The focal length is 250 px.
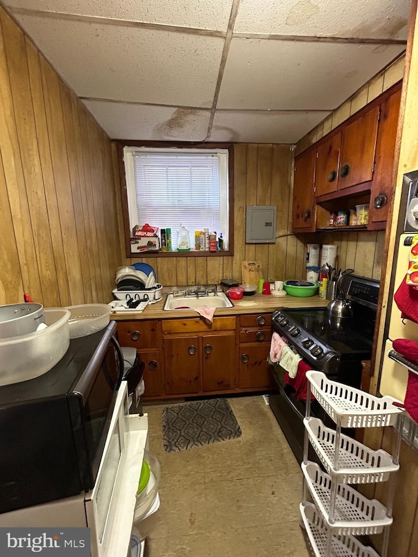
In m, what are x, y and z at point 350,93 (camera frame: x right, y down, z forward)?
(0.92, -1.20, 1.60)

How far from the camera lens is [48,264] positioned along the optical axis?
4.03 feet

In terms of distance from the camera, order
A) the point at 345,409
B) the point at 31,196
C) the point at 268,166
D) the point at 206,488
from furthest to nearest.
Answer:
the point at 268,166, the point at 206,488, the point at 31,196, the point at 345,409

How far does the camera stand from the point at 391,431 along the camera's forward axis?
1.00 meters

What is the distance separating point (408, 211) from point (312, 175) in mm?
1365

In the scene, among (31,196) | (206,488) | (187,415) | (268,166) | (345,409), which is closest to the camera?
(345,409)

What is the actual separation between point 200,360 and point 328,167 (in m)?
1.82

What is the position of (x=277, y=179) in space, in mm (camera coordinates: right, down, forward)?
(700, -1011, 2521)

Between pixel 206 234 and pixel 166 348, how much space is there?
1200 millimetres

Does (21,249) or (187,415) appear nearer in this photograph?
(21,249)

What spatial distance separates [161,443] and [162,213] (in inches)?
79.7

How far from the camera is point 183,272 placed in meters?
2.57

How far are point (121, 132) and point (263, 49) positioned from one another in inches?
54.3

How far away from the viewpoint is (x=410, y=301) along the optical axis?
2.62 feet

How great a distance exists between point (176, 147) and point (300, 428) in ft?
8.27

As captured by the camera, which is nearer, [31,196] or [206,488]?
[31,196]

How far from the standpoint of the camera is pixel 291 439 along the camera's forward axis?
66.4 inches

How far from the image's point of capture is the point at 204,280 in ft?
8.57

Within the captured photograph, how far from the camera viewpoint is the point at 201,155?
2.47m

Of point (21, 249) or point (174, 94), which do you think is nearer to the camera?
point (21, 249)

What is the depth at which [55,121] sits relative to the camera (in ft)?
4.31

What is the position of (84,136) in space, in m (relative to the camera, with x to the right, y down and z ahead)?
(-0.86, -0.97, 1.69)

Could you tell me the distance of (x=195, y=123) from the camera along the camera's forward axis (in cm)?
197
